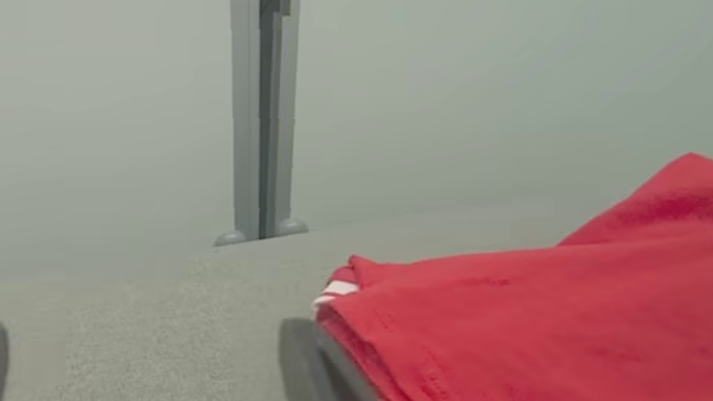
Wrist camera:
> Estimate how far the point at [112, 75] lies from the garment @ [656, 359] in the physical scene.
21.3 inches.
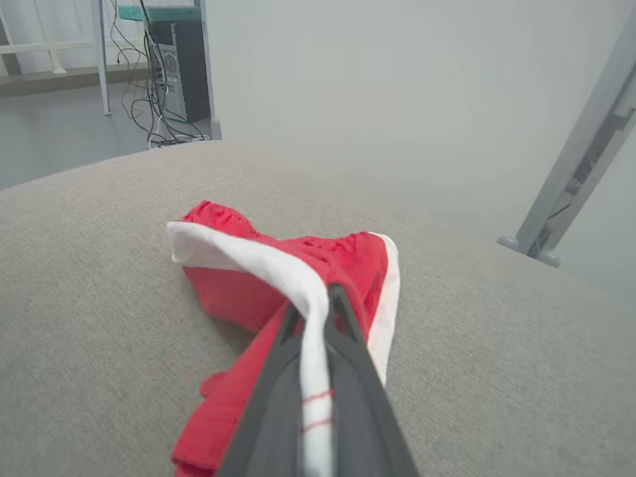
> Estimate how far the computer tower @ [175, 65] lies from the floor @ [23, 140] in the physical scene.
30.1 inches.
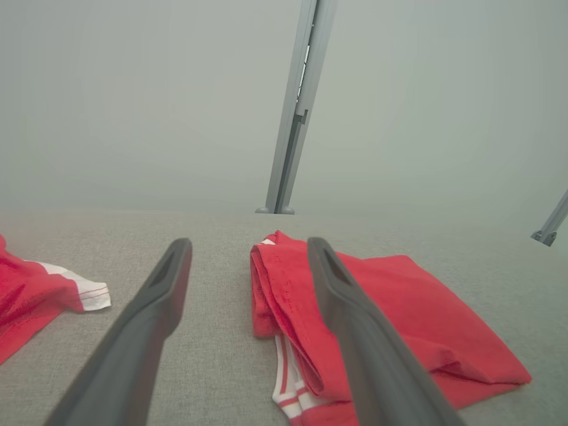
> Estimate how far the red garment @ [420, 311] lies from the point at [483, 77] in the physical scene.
30.2 inches.
